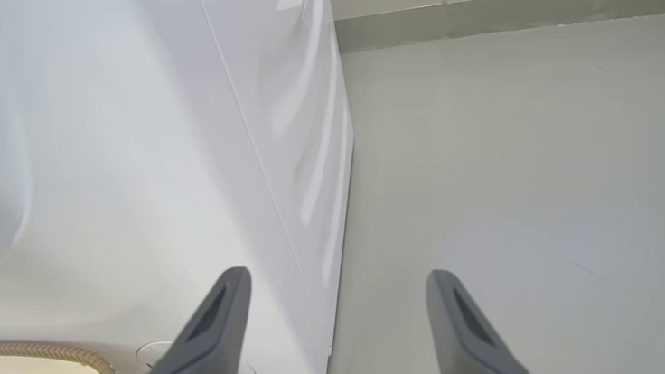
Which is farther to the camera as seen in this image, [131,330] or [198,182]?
[131,330]

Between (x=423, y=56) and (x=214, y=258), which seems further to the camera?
(x=423, y=56)

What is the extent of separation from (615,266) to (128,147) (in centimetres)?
43.0

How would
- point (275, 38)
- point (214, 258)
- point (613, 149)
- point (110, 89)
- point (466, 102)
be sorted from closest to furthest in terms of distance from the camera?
point (110, 89)
point (214, 258)
point (275, 38)
point (613, 149)
point (466, 102)

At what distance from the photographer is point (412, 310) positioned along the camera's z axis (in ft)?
1.391

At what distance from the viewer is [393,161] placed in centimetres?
58.0

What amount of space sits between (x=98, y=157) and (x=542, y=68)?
0.640m

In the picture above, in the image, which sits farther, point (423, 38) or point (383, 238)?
point (423, 38)

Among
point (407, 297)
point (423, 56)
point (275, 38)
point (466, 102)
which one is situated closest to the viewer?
point (275, 38)

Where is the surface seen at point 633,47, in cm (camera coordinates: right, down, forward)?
(44.0, -20.4, 65.6)

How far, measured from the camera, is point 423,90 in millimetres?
677

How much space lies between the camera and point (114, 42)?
155 mm

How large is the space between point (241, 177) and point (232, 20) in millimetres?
77

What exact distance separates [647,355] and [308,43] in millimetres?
377

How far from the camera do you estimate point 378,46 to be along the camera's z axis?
30.99 inches

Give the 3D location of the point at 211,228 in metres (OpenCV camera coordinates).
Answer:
(-0.060, 0.021, 0.220)

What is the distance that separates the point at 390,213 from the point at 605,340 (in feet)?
0.789

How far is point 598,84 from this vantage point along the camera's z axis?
611 mm

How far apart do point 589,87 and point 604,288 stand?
32.6 cm

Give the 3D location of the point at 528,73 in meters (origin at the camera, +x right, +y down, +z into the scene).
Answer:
(0.286, -0.165, 0.660)

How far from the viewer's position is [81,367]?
0.325 meters

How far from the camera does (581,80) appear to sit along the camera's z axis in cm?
62.3

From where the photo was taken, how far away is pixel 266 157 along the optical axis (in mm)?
256
